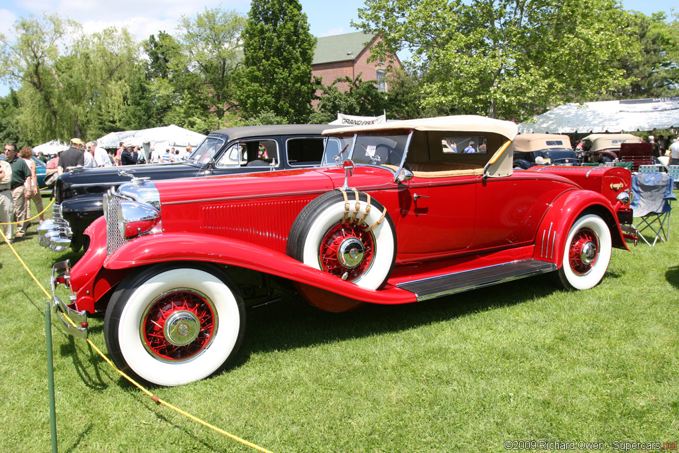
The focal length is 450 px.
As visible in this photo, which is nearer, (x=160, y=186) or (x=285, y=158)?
(x=160, y=186)

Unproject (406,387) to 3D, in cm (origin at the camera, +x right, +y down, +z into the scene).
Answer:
(45, 110, 308)

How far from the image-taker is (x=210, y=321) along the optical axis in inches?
128

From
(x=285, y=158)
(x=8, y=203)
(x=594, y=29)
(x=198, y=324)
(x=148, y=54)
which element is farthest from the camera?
(x=148, y=54)

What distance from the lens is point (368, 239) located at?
3.84 m

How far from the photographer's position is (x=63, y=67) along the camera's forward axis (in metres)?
30.0

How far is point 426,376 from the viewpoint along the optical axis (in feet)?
10.6

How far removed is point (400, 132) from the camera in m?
4.30

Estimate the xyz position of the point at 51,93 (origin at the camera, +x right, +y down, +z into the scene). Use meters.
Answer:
(-18.86, -8.72, 29.56)

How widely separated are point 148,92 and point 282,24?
3222 centimetres

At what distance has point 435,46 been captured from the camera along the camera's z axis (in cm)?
1973

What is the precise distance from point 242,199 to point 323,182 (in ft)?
2.44

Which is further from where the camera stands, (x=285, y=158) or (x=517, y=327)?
(x=285, y=158)

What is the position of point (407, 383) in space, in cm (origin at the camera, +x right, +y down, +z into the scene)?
(47, 109, 314)

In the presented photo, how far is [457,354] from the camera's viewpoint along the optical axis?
354 centimetres

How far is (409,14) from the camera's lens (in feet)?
64.1

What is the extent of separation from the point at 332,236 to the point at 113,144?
100 feet

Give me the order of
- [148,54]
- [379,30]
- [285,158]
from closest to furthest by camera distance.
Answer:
1. [285,158]
2. [379,30]
3. [148,54]

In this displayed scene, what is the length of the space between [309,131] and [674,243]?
5.94 metres

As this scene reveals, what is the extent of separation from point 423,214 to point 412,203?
0.55 ft

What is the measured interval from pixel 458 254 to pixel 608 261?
6.35ft

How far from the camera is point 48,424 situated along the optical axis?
2.76 m

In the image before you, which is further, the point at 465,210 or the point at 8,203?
the point at 8,203
